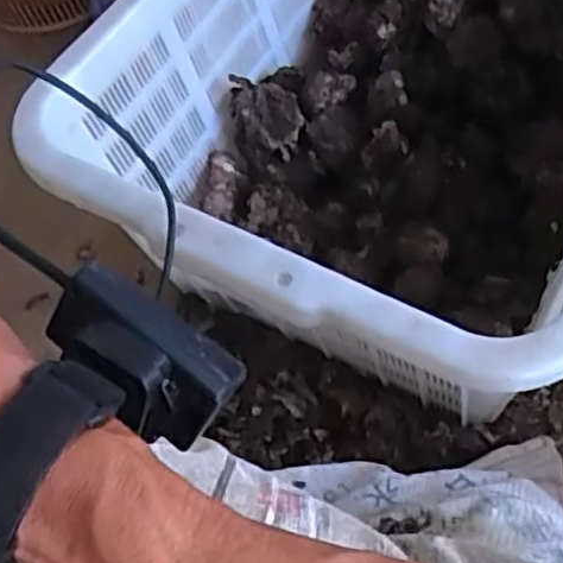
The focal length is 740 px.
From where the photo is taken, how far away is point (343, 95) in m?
0.758

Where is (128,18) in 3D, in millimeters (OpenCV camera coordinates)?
(-126, -218, 600)

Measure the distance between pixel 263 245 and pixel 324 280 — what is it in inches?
1.90

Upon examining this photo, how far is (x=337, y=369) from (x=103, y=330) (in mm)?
443

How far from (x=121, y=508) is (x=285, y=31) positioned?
678mm

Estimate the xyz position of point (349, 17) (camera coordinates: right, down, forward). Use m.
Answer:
(0.076, -0.296, 0.792)

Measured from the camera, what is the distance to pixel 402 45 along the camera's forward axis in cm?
75.2

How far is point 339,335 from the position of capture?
0.620 metres

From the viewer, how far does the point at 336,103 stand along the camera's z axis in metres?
0.756

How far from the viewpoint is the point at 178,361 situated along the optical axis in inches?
10.63

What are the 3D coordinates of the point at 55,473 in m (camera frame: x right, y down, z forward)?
(-0.064, 0.053, 0.232)

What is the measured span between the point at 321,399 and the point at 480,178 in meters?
0.251

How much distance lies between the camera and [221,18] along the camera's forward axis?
695 millimetres

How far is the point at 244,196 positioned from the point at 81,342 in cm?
50.0

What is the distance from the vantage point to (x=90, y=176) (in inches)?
20.77

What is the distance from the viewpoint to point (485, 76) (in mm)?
723

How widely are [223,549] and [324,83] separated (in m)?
0.609

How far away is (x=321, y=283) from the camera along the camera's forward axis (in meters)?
0.460
